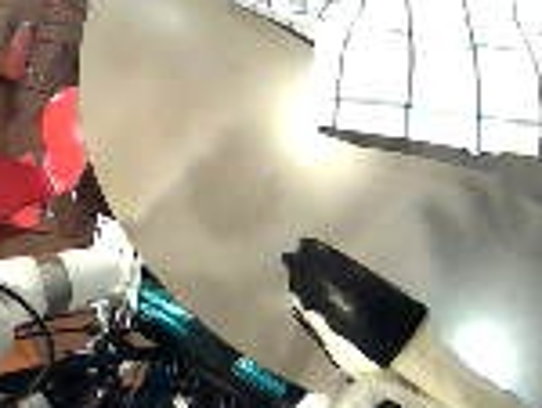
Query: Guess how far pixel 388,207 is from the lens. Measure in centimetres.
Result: 23.8 centimetres or so.
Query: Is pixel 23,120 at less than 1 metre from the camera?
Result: No
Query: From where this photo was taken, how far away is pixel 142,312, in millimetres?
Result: It's 432 millimetres away.
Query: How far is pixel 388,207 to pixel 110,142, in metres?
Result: Looks like 0.359 metres.
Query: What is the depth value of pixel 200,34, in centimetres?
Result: I'd say 31.1 centimetres.
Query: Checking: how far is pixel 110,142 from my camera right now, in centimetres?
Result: About 35.9 centimetres.
